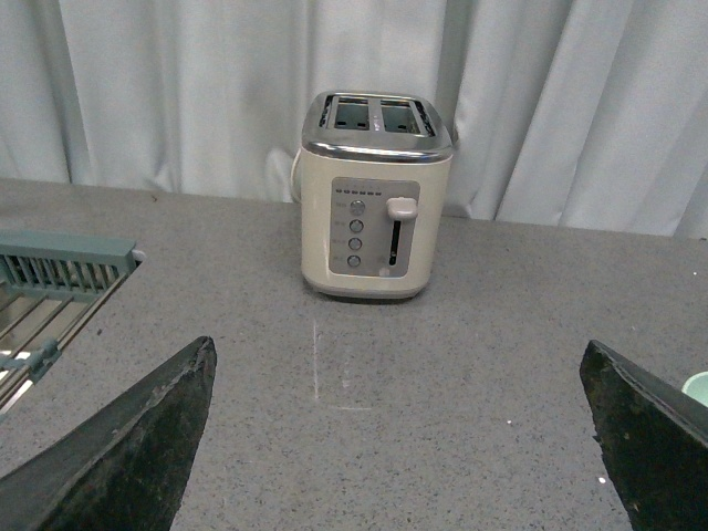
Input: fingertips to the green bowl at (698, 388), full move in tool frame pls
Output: right: 274 mm, down: 196 mm and forward: 184 mm
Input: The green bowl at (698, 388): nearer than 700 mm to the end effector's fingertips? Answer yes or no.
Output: yes
